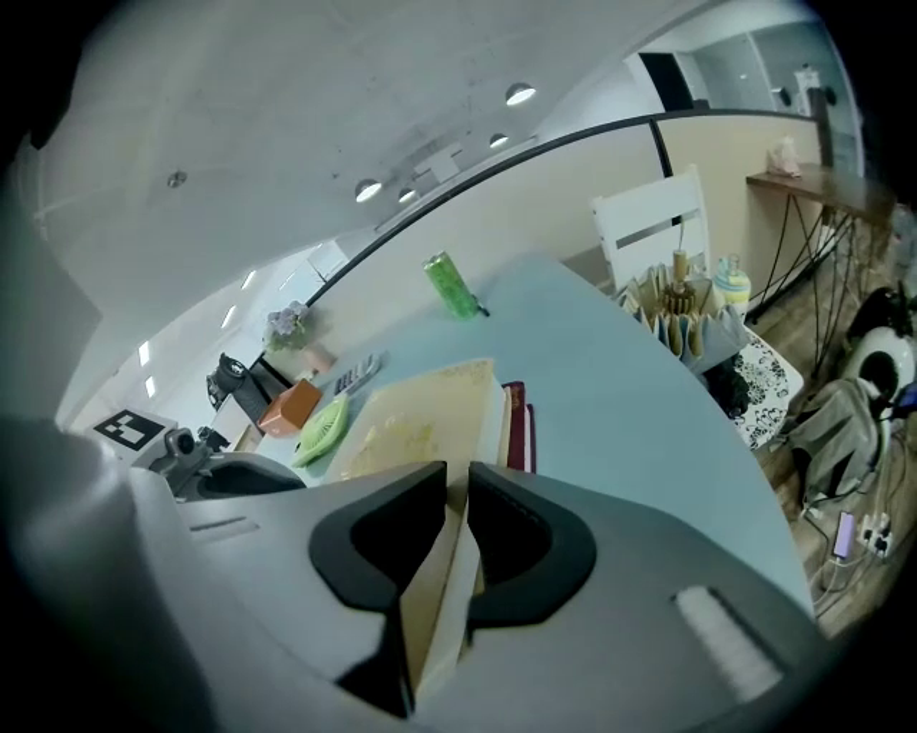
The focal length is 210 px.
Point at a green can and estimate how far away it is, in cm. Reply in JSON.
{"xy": [440, 271], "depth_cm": 40.3}
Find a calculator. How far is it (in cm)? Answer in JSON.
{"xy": [348, 382], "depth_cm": 50.3}
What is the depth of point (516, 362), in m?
0.295
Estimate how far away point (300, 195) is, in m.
2.856
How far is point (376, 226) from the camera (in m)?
5.810
